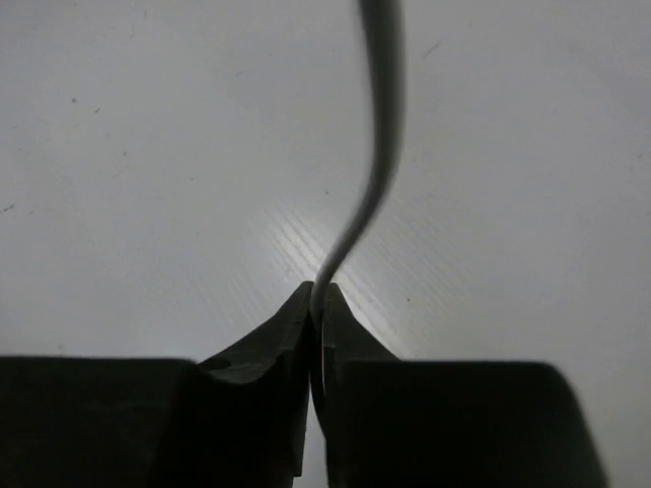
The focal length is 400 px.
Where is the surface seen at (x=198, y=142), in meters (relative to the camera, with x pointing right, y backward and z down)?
(-0.091, -0.268, -0.066)

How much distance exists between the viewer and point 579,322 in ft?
0.63

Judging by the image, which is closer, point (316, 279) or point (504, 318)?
point (504, 318)

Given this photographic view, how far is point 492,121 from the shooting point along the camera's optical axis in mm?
238

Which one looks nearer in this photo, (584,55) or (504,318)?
(504,318)

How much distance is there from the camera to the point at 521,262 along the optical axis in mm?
205

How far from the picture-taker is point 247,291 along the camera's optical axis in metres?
0.22

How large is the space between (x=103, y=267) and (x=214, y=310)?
82 millimetres

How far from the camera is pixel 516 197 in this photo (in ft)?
0.72

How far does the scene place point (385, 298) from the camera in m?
0.21

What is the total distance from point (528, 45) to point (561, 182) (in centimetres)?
10.1

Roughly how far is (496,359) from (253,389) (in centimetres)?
18.3

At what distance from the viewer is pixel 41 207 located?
269 millimetres

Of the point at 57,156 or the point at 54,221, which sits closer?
the point at 54,221

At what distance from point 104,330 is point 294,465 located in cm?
19.2

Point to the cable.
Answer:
[378, 132]

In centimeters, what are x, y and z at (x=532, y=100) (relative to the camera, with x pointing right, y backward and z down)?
(12.0, -23.9, -8.5)

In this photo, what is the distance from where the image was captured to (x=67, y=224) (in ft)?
0.86
